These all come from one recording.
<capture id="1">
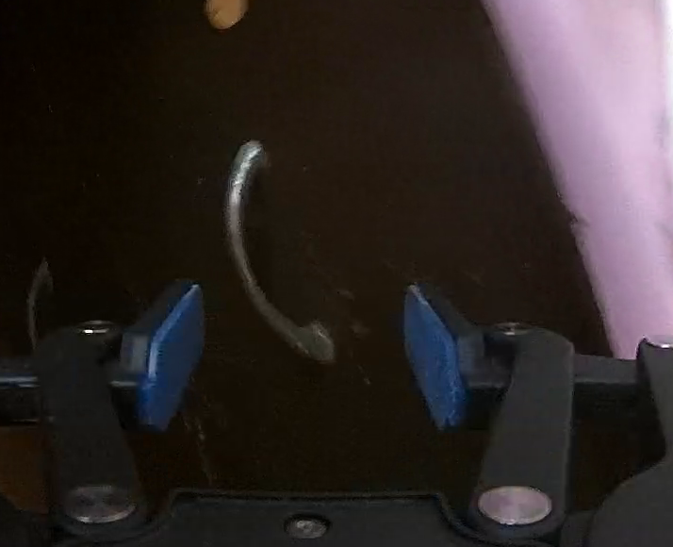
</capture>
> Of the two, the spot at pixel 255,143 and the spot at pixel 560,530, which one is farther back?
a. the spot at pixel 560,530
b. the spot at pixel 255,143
b.
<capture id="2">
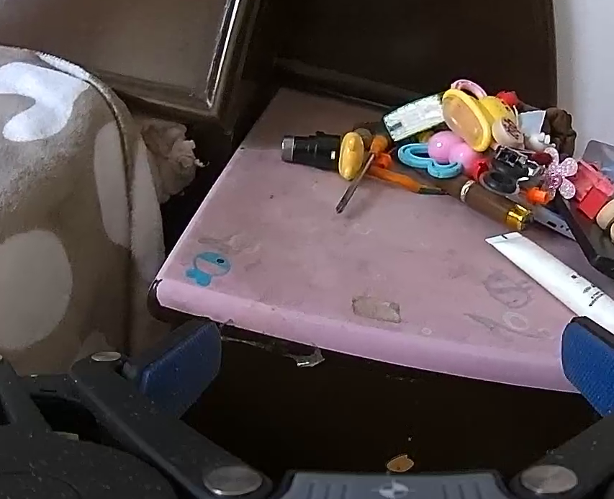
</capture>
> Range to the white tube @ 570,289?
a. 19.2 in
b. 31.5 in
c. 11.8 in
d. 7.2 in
c.
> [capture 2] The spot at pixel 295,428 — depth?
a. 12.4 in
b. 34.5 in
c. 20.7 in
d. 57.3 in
a.
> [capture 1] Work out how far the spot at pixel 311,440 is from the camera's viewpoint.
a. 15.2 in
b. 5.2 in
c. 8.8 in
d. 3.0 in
c.
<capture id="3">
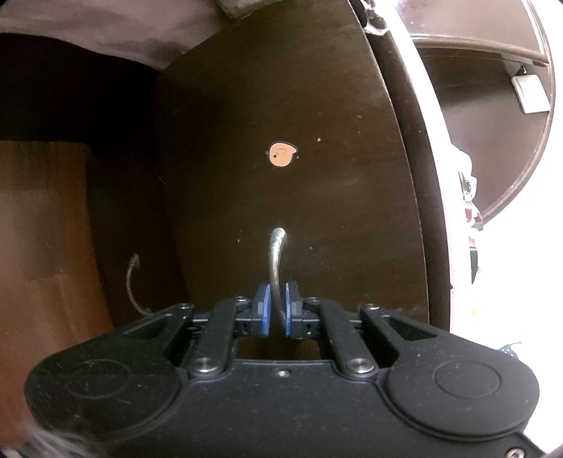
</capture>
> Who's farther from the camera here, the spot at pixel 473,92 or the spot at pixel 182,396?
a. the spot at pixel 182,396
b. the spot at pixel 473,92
b.
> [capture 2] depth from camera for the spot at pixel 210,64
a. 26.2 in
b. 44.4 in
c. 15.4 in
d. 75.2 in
c.
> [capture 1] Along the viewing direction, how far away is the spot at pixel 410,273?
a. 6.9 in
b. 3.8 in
a.
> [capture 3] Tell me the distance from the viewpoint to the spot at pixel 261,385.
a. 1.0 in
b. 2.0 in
b.
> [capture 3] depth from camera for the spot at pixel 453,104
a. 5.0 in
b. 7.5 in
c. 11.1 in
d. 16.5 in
d.
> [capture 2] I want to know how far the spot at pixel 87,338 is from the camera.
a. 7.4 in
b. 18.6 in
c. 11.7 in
c.
